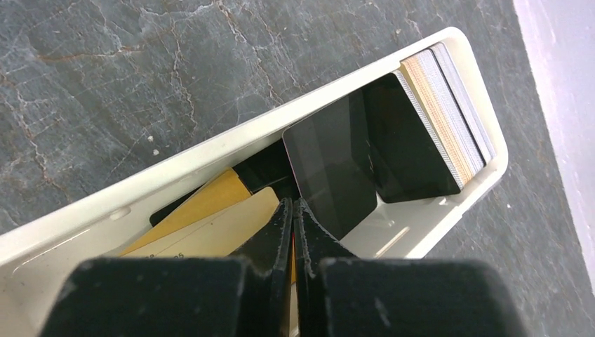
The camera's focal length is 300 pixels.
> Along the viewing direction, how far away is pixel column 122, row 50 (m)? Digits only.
0.150
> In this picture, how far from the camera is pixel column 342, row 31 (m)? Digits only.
0.218
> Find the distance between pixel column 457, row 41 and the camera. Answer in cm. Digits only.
18.5
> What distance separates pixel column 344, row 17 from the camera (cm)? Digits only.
22.0
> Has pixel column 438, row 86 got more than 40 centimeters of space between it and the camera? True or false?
false
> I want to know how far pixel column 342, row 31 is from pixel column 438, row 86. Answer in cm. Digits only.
8.1
